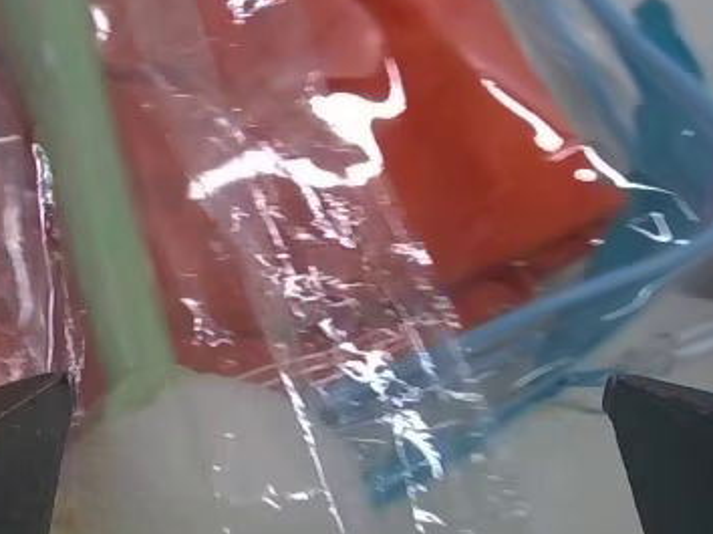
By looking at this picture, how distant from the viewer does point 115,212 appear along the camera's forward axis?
122mm

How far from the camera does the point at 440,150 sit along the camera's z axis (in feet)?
0.486

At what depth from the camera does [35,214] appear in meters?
0.121

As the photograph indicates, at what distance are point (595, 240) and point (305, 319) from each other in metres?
0.061

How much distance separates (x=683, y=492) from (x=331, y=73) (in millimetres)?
89

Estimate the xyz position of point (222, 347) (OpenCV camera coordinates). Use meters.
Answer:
(-0.021, 0.012, 0.121)

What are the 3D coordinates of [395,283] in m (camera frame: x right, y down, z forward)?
(0.006, 0.003, 0.137)

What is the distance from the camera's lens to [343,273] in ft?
0.440

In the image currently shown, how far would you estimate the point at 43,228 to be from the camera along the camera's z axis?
12.0 cm

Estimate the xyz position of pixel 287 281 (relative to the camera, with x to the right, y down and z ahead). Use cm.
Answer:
(-1.2, 0.2, 13.0)

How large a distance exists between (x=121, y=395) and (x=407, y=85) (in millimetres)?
75

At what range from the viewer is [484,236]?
0.143m

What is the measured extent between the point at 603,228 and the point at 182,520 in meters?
0.095

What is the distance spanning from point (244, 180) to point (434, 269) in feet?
0.119

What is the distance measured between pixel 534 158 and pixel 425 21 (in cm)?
3.2

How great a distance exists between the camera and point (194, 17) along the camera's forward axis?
0.453 ft

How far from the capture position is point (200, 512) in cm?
10.4

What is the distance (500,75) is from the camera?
15.4 cm
